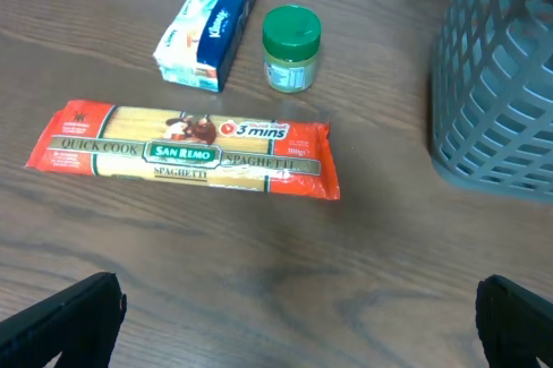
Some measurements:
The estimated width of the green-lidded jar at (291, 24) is 2.4 in.
